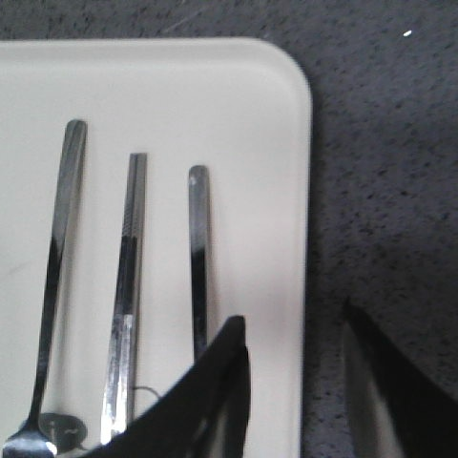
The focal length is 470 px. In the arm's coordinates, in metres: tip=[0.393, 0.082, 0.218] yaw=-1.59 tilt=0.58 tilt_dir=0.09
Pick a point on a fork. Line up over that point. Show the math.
Fork: at (28, 443)
Where the gripper would land: (314, 334)
Offset right in the image ≈ -0.121 m
Offset up in the image ≈ -0.041 m
Image right, in the arm's axes = (cos(yaw), sin(yaw)) = (cos(-1.59), sin(-1.59)) = (-0.019, -1.000)
Image up, in the arm's axes = (-sin(yaw), cos(yaw)) = (1.000, -0.019)
Move = offset right × image right + offset up × image up = -0.121 × (-0.019, -1.000) + (-0.041) × (1.000, -0.019) = (-0.039, 0.122) m
New position = tip + move = (0.393, 0.082) + (-0.039, 0.122) = (0.354, 0.204) m
Distance to move = √((-0.039)² + 0.122²) = 0.128 m
Lined up before moving (within 0.02 m)? 0.128 ≥ 0.02, so no
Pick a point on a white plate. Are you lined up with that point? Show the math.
White plate: at (223, 104)
Where the gripper would land: (314, 334)
Offset right in the image ≈ -0.040 m
Offset up in the image ≈ 0.110 m
Image right, in the arm's axes = (cos(yaw), sin(yaw)) = (cos(-1.59), sin(-1.59)) = (-0.019, -1.000)
Image up, in the arm's axes = (-sin(yaw), cos(yaw)) = (1.000, -0.019)
Move = offset right × image right + offset up × image up = -0.040 × (-0.019, -1.000) + 0.110 × (1.000, -0.019) = (0.111, 0.038) m
New position = tip + move = (0.393, 0.082) + (0.111, 0.038) = (0.504, 0.120) m
Distance to move = √(0.111² + 0.038²) = 0.117 m
Lined up (within 0.02 m)? 0.117 ≥ 0.02, so no
